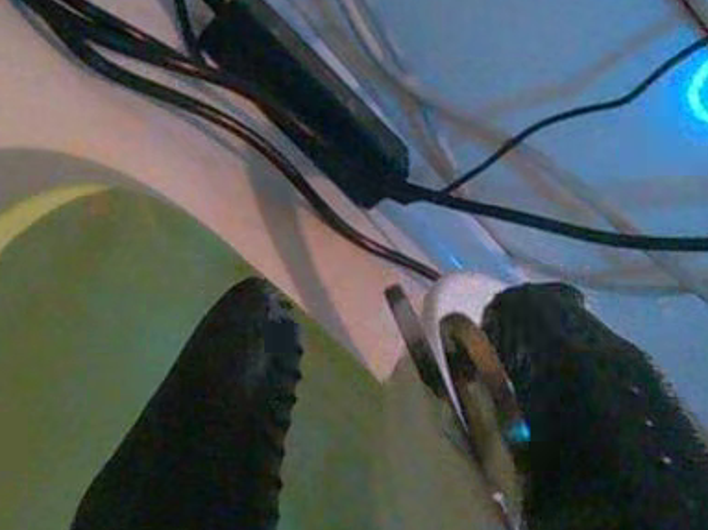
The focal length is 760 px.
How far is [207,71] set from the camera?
0.32 meters

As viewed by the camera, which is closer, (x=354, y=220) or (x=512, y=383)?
(x=512, y=383)

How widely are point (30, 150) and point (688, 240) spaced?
288 millimetres

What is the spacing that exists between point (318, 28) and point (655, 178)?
20.2 centimetres

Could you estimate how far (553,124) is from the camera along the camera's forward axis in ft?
1.35

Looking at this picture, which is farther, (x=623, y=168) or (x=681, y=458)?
(x=623, y=168)

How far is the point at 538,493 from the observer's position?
80 mm

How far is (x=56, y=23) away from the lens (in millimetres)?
260

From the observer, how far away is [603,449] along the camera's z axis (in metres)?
0.07

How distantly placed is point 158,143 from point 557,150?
23.3 cm

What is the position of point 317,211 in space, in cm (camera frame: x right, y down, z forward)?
(-1.8, -2.5, 35.2)

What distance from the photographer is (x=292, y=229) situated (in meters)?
0.32

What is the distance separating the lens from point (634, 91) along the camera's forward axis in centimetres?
39.4

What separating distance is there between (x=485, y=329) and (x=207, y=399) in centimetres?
4.2

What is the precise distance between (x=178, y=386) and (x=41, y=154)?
161 mm

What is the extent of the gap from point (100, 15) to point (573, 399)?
253 millimetres

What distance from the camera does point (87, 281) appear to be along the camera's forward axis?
166 millimetres

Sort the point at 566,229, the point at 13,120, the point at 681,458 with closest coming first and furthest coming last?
the point at 681,458 → the point at 13,120 → the point at 566,229

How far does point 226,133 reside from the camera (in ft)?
1.07

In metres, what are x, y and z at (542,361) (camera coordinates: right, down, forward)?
(0.021, 0.011, 0.085)

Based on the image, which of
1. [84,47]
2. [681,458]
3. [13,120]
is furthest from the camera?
[84,47]

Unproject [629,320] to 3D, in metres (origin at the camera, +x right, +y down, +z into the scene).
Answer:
(0.163, 0.033, 0.449)

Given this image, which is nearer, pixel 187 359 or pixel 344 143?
pixel 187 359
